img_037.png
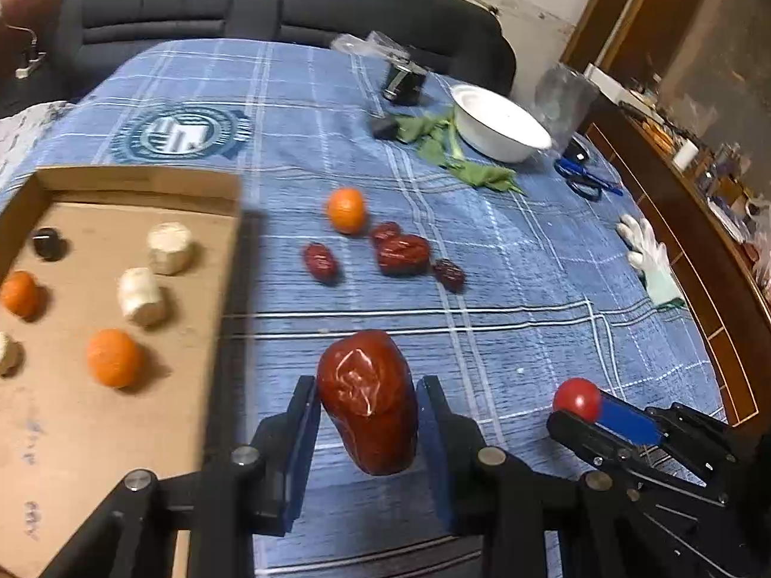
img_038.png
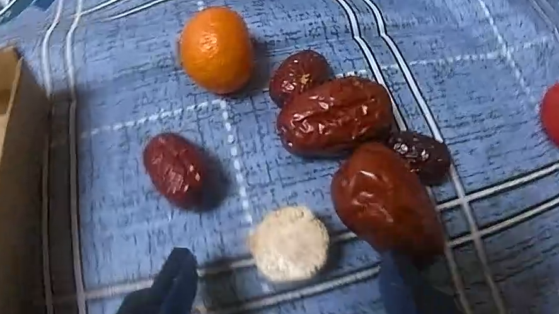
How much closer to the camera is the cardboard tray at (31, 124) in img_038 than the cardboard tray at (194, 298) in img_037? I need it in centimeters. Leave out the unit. 8.3
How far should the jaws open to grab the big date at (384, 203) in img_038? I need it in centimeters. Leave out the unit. 2.7
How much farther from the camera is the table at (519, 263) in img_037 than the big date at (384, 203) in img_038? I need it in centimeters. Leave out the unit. 19.8
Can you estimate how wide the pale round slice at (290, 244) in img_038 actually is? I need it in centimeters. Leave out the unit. 2.5
